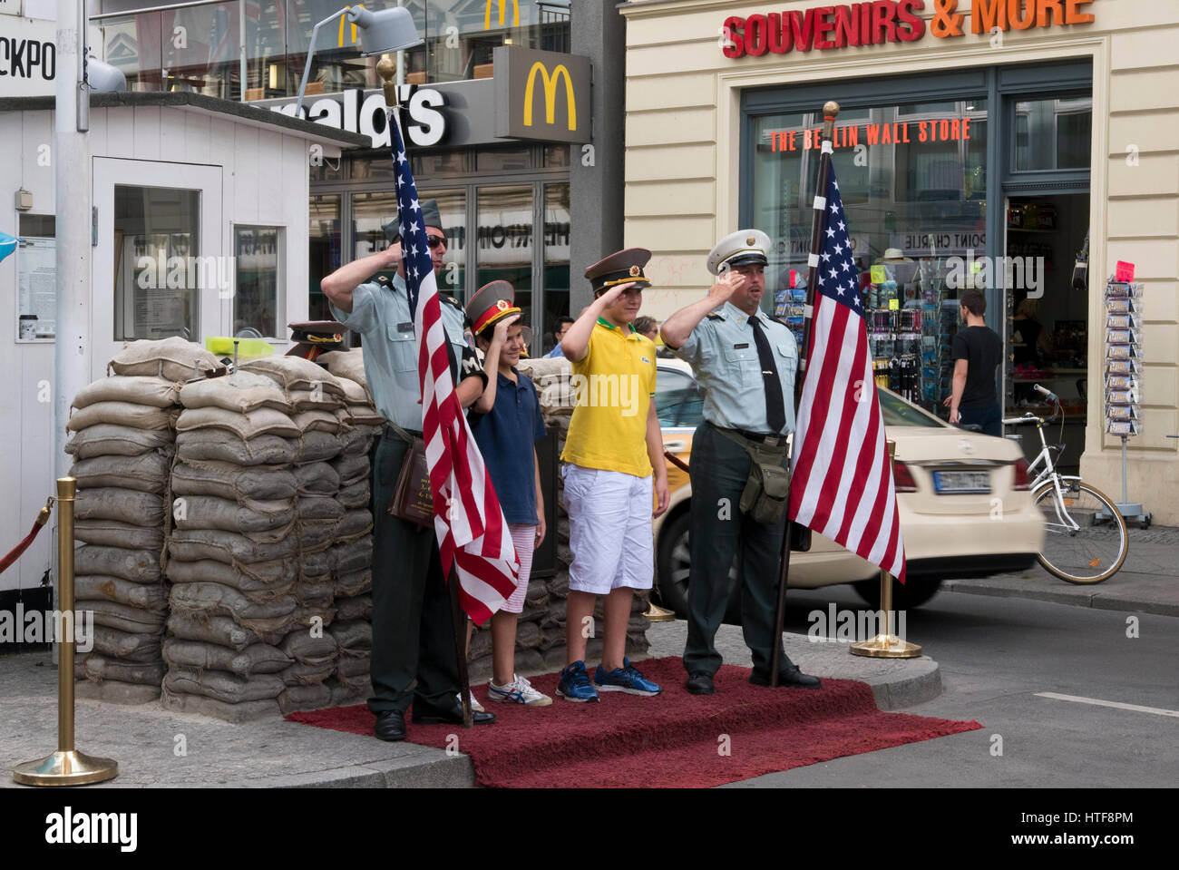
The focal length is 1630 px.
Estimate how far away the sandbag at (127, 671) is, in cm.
740.6
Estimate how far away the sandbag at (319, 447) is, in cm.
725.4
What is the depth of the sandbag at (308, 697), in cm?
715.6
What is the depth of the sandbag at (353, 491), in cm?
744.5
